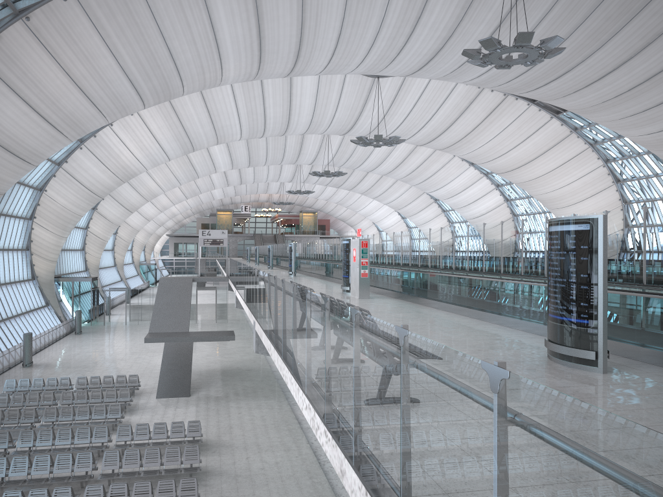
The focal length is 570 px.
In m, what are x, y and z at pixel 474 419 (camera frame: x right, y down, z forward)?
(0.51, 0.61, 2.07)

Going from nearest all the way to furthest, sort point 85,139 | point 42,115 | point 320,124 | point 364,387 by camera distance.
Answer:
point 364,387, point 42,115, point 85,139, point 320,124

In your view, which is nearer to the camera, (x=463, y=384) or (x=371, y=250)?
(x=463, y=384)

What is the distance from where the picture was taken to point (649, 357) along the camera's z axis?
740cm

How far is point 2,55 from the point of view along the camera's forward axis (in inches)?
879

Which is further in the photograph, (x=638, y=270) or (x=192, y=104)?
(x=192, y=104)

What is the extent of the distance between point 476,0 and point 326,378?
86.0 feet

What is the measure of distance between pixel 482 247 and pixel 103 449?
12.7m

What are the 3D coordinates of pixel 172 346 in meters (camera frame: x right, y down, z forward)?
(-8.08, 4.99, 29.20)

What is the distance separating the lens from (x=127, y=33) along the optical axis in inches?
942

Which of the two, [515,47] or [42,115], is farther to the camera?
[42,115]

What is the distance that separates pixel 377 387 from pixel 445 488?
3.26ft

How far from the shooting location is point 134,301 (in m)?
49.5

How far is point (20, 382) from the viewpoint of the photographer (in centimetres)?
2476

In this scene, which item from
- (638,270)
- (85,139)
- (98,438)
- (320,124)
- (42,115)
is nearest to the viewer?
(638,270)

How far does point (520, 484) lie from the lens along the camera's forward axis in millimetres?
1756

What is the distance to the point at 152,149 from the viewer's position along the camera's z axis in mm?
43798

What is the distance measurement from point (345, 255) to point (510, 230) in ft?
21.3

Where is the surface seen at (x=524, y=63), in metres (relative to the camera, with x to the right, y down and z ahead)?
(7.98, -7.66, 23.72)

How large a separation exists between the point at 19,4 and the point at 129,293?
31725 mm

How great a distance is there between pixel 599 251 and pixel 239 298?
46.7 ft

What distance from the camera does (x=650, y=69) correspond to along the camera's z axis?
30628mm

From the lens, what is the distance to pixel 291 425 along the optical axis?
831 inches
